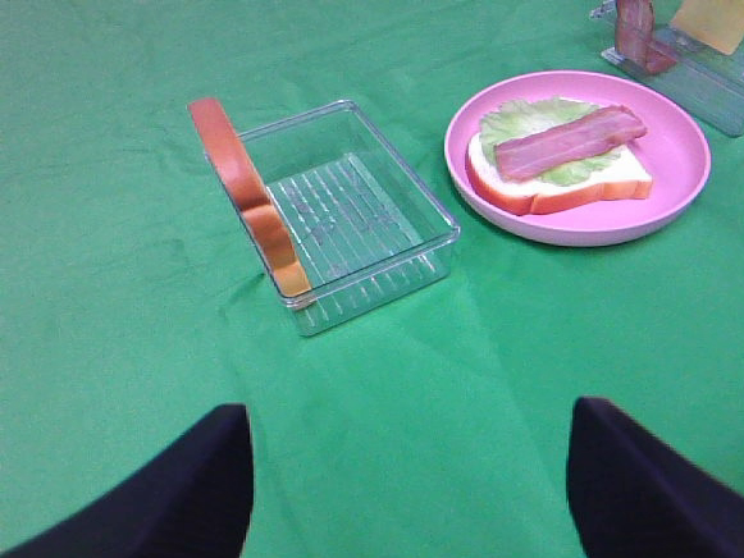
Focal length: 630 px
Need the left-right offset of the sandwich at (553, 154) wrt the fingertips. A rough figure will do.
My estimate is 12 cm to the right.

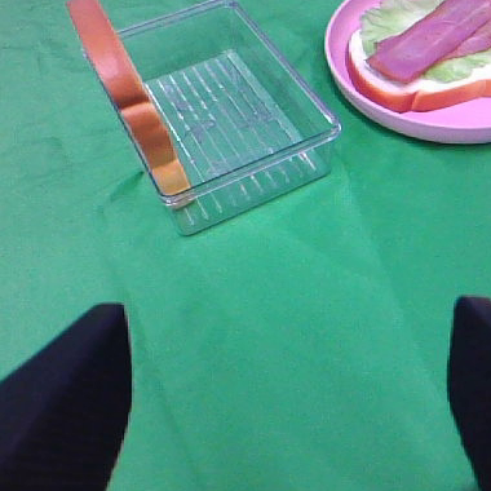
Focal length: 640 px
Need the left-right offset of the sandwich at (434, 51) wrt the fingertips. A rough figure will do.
My estimate is 12 cm to the right.

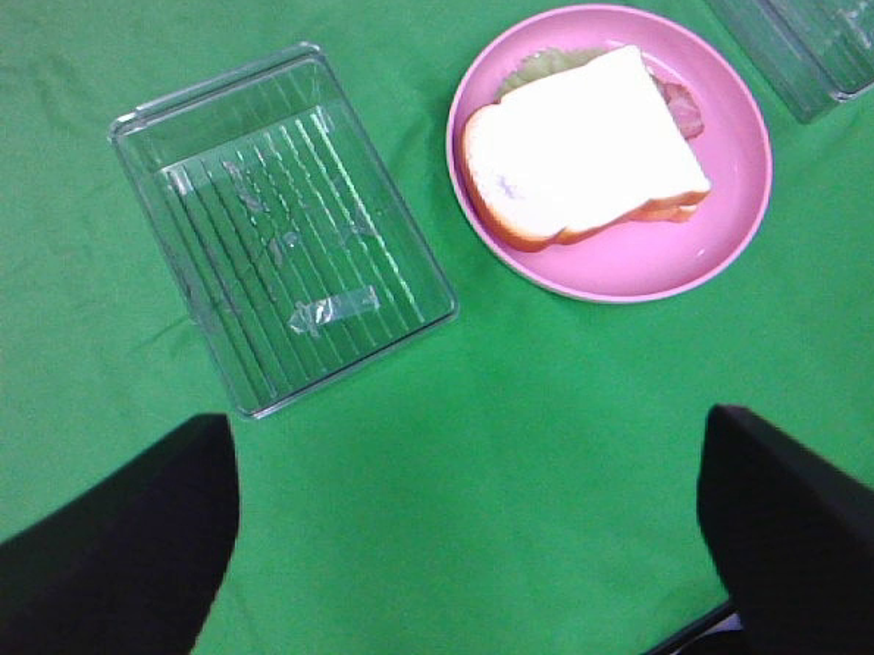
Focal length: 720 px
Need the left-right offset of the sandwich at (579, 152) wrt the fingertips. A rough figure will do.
My estimate is 7 cm to the right.

